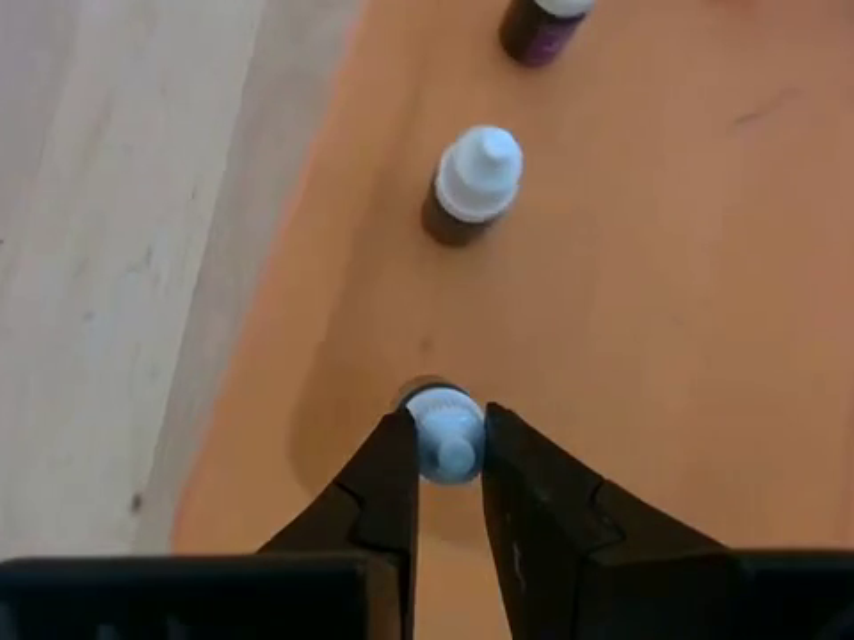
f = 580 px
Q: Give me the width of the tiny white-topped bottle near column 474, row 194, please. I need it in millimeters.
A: Approximately 20 mm.
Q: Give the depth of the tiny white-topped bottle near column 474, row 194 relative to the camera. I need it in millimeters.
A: Approximately 138 mm.
